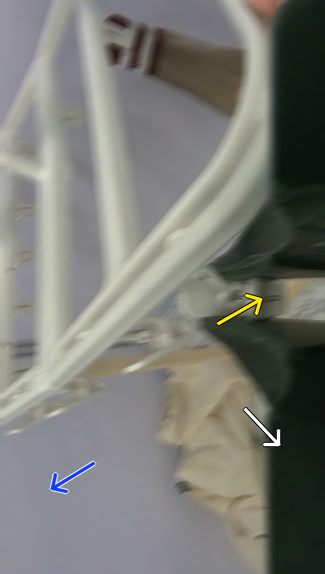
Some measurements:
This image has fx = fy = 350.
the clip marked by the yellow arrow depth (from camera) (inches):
4.8
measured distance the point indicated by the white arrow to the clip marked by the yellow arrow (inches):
3.6
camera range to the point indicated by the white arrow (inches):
1.3
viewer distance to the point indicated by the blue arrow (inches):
23.3
